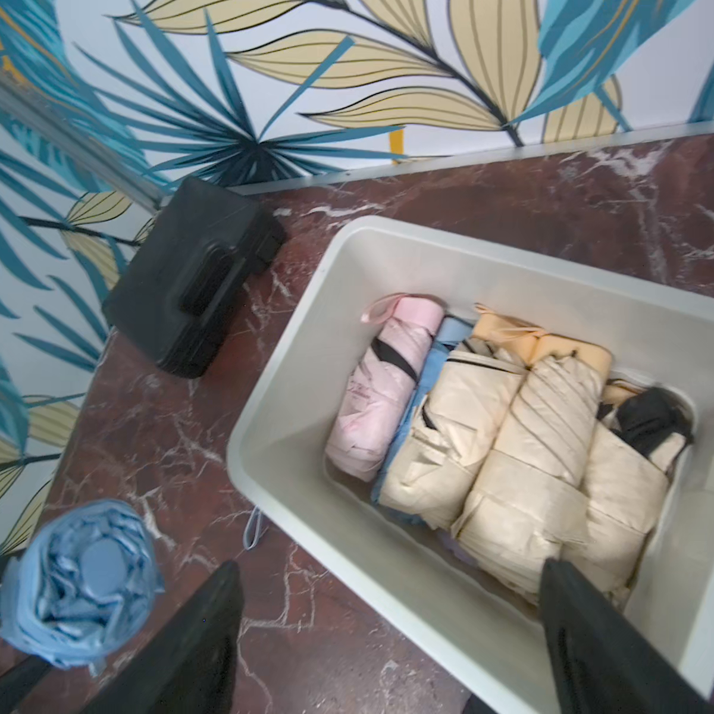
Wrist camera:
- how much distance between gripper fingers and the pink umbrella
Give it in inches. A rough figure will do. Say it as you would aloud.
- ten inches
